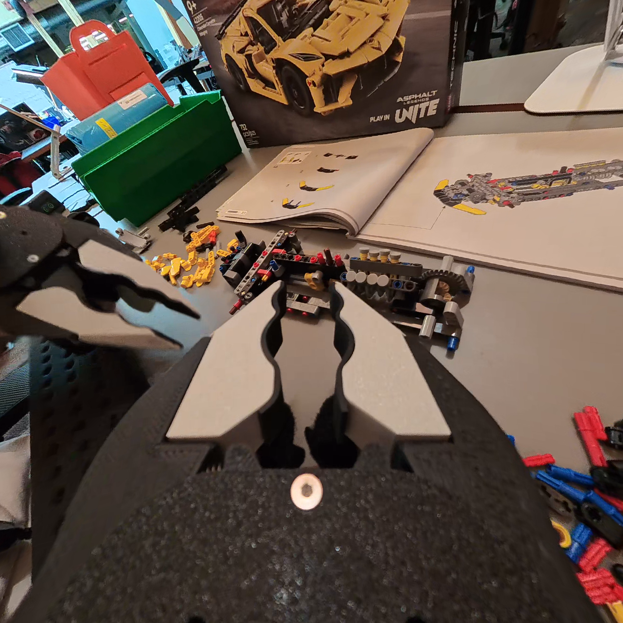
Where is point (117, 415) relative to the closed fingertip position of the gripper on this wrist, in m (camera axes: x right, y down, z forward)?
(-0.152, 0.097, 0.054)

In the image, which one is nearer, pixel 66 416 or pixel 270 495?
pixel 270 495

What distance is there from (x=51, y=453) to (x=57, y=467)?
0.02 m

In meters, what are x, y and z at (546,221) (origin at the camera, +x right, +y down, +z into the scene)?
(0.184, -0.070, 0.205)

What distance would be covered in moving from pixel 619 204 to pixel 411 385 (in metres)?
0.25

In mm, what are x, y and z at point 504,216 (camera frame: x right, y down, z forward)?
(163, -80, 221)

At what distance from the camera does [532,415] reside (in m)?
0.14

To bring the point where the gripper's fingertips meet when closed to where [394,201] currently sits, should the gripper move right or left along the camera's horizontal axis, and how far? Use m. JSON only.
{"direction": "right", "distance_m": 0.090}

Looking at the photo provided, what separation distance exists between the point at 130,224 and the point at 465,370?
0.61 meters

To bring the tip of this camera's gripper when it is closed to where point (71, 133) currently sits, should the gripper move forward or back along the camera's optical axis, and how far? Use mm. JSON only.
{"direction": "forward", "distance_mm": 749}

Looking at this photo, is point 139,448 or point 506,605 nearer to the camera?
point 506,605

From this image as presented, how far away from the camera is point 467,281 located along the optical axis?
183mm

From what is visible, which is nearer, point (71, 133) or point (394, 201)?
point (394, 201)

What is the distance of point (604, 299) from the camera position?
6.34 inches

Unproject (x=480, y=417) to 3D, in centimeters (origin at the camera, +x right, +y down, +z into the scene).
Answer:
(4.3, 2.7, 6.7)

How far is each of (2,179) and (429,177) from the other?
11.078ft

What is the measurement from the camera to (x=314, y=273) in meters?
0.22

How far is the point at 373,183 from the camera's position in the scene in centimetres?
27.6

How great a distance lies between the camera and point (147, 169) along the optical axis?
45.2 centimetres

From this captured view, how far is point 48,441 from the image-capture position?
0.21 m

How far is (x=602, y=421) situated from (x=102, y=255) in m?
0.33

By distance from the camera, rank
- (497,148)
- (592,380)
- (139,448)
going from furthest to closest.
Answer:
1. (497,148)
2. (592,380)
3. (139,448)

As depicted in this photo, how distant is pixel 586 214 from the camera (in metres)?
0.20

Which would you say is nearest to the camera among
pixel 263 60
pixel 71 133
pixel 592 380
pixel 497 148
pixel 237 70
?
pixel 592 380

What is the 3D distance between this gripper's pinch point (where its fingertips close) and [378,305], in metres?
0.07

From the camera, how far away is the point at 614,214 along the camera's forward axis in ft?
0.62

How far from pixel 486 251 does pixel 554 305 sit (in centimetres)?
6.0
